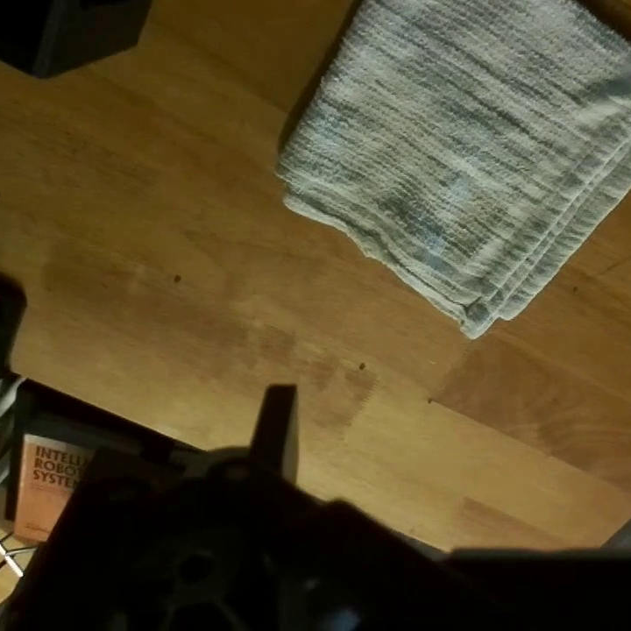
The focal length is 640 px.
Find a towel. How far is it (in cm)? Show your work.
Pixel: (485, 125)
Opposite edges: (342, 41), (597, 223)
Size in pixels = sqrt((597 - 342)**2 + (223 - 41)**2) = 313 px
True size ~ 21.0 cm
Distance = focal length * true size / size in pixels = 640 * 21.0 / 313 = 42.9 cm
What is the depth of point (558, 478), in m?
0.576
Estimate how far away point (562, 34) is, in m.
0.387
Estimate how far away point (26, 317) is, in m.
0.515
